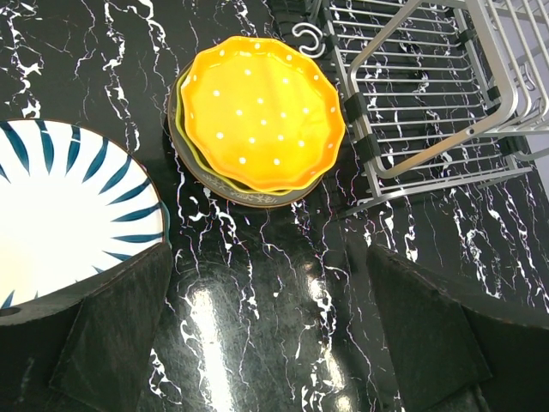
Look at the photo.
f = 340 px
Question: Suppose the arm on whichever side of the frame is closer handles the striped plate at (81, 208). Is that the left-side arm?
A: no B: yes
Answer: B

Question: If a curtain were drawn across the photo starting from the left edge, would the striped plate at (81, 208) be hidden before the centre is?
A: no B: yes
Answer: B

